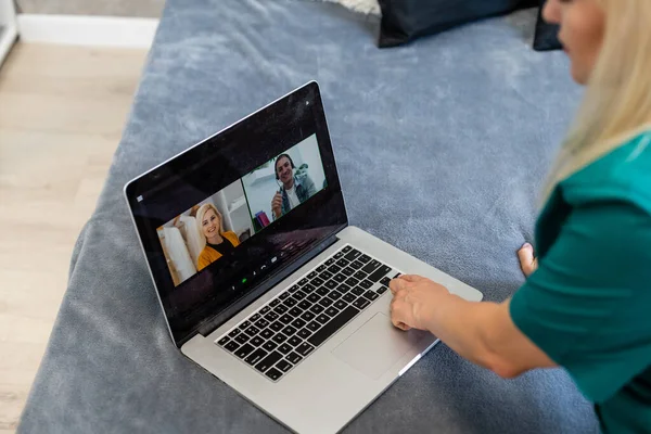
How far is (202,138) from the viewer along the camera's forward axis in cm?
143

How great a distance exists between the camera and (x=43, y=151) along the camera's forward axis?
222cm

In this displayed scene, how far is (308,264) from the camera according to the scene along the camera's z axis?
3.81ft

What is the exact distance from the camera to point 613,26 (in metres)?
0.68

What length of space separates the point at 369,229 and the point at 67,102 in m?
1.48

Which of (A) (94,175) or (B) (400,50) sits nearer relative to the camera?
(B) (400,50)

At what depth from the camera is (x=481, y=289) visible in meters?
1.14

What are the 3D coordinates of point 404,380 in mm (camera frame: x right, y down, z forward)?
(102, 211, 1012)

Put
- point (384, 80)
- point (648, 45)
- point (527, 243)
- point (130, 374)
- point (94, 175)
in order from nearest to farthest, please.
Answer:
point (648, 45) → point (130, 374) → point (527, 243) → point (384, 80) → point (94, 175)

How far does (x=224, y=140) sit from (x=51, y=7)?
5.81 feet

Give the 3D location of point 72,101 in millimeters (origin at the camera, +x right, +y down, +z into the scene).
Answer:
(-778, -355, 2402)

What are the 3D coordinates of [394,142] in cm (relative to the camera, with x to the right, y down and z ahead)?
(13, -14, 143)

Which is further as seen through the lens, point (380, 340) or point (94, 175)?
point (94, 175)

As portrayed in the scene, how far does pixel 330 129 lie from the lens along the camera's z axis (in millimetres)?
1452

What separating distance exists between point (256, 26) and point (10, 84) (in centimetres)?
112

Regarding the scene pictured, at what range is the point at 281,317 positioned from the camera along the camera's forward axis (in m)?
1.07

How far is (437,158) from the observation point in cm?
139

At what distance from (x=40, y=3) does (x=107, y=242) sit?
5.33 feet

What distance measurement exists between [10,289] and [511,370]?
1370 millimetres

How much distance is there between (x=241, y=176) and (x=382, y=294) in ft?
0.85

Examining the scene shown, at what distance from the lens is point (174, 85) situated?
157 cm

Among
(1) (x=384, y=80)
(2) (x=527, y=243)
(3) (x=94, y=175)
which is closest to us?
(2) (x=527, y=243)

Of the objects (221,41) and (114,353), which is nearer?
(114,353)
